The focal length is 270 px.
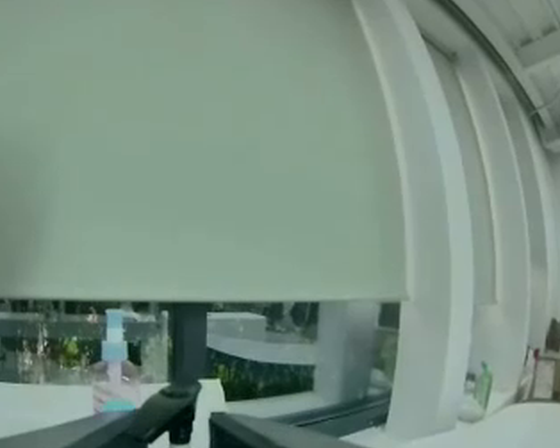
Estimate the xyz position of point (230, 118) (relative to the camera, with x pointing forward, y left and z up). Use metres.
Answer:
(0.705, 0.116, 0.281)

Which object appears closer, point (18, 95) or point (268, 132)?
point (18, 95)

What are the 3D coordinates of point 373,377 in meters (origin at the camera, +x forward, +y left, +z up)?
(1.293, -0.529, -0.751)

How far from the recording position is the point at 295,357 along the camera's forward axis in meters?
1.35

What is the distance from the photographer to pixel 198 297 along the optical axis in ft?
1.84

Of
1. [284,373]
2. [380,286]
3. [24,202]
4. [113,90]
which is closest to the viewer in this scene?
[24,202]

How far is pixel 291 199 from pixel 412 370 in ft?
2.42

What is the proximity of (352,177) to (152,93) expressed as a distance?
2.067 feet

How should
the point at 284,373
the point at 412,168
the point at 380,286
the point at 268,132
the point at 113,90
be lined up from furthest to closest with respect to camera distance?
the point at 284,373 → the point at 412,168 → the point at 380,286 → the point at 268,132 → the point at 113,90

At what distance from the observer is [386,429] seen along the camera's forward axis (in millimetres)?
885

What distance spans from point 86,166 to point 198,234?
30.0 cm

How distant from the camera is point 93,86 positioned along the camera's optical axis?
1.738 ft

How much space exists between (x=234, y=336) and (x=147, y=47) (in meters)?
1.20

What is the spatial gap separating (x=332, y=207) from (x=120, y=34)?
2.520ft

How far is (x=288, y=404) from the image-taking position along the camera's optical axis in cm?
111.9

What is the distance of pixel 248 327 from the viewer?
1.25 meters

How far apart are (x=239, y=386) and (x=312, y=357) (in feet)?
1.37

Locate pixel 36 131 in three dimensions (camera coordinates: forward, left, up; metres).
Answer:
(0.437, 0.517, 0.246)

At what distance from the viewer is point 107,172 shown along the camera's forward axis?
508 mm

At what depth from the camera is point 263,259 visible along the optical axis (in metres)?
0.67

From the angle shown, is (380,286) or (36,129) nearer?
(36,129)

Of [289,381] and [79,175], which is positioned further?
[289,381]

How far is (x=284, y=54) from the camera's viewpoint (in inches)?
34.58
